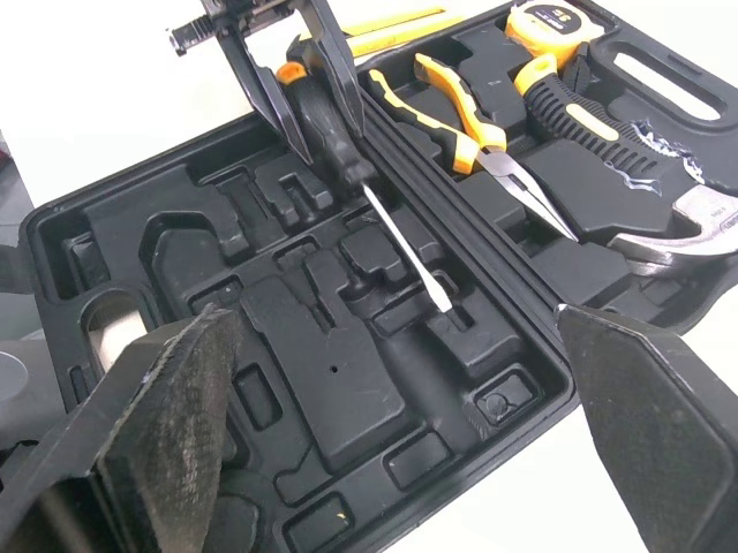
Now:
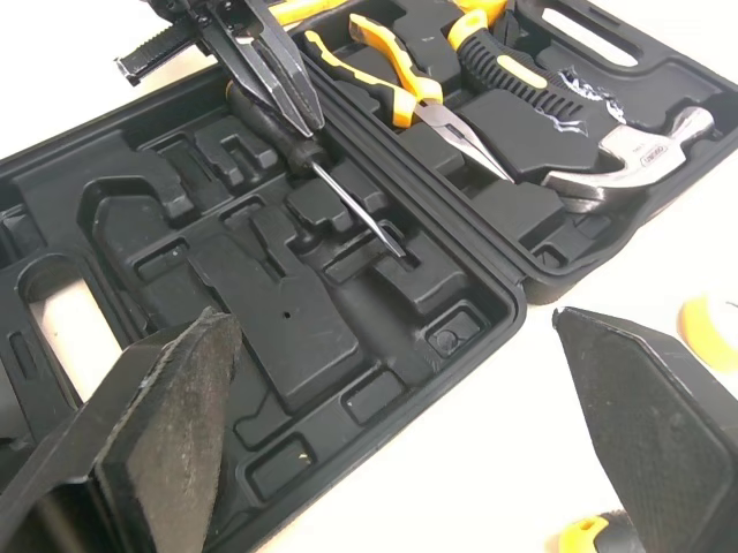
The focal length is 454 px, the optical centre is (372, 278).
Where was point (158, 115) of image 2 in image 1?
[221, 150]
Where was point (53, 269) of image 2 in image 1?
[113, 300]
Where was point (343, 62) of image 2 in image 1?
[405, 104]
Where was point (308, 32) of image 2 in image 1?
[372, 71]
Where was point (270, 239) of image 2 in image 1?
[321, 285]
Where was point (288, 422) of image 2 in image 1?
[329, 480]
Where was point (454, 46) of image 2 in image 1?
[521, 91]
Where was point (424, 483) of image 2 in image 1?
out of view
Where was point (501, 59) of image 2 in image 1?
[570, 107]
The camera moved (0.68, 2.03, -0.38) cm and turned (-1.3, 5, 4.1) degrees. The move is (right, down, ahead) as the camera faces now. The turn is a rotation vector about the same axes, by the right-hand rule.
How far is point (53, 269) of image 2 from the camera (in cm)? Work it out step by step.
Match in image 1: (113, 300)
Lens distortion: small
Without the rotation = (113, 300) rotated by (1.3, -5, -4.1) degrees = (60, 312)
Parallax in y = 312 - 269 = 43 px
Pixels from centre = 312 - 278 = 34 px
Depth = (focal length * move down - pixels from centre * move ahead) / parallax = (454 * 2.03 - 34 * (-0.38)) / 43 = (921.62 - (-12.92)) / 43 = 934.54 / 43 = 21.7 cm
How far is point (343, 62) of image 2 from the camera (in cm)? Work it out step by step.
Match in image 1: (405, 104)
Lens distortion: small
Without the rotation = (405, 104) rotated by (1.3, -5, -4.1) degrees = (352, 92)
Parallax in y = 92 - 62 = 30 px
Pixels from centre = 92 - 278 = -186 px
Depth = (focal length * move down - pixels from centre * move ahead) / parallax = (454 * 2.03 - (-186) * (-0.38)) / 30 = (921.62 - 70.68) / 30 = 850.94 / 30 = 28.4 cm
